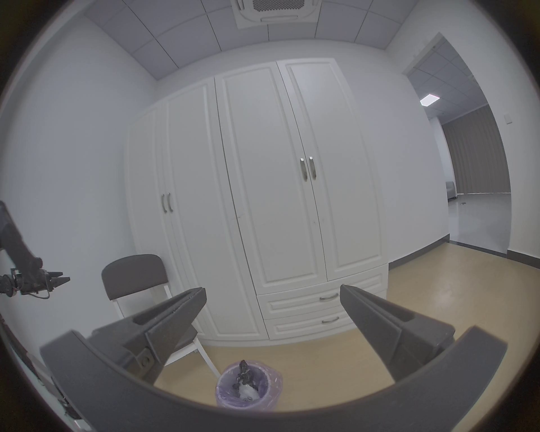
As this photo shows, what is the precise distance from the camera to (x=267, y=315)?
0.755 metres

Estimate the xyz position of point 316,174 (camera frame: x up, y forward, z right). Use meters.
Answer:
(0.206, 0.684, 0.230)

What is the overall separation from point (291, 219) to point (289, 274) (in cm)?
29.1

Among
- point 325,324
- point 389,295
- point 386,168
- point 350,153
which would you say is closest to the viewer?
point 350,153

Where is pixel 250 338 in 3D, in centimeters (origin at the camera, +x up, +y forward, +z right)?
(-79.8, 77.9, -12.5)

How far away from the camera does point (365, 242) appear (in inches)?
27.45

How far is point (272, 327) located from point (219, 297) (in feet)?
1.216

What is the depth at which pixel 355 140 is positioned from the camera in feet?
2.150

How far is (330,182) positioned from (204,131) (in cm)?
72.1

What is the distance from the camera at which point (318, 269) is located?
0.721 meters

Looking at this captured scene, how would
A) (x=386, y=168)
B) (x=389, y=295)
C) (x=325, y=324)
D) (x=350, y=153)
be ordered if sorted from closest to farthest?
(x=350, y=153)
(x=325, y=324)
(x=389, y=295)
(x=386, y=168)

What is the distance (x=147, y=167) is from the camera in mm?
724

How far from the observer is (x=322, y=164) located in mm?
678

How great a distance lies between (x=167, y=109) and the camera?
0.687 m

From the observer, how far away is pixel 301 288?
731mm

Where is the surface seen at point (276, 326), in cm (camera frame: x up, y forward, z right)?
(-66.5, 75.9, 4.0)

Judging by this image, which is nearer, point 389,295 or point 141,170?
point 141,170

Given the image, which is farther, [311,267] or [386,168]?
[386,168]

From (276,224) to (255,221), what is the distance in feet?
0.334

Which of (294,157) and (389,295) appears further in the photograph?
(389,295)

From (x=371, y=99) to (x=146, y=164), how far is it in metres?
2.060

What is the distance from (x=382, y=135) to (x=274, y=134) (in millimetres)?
1194

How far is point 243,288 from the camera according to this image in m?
0.750
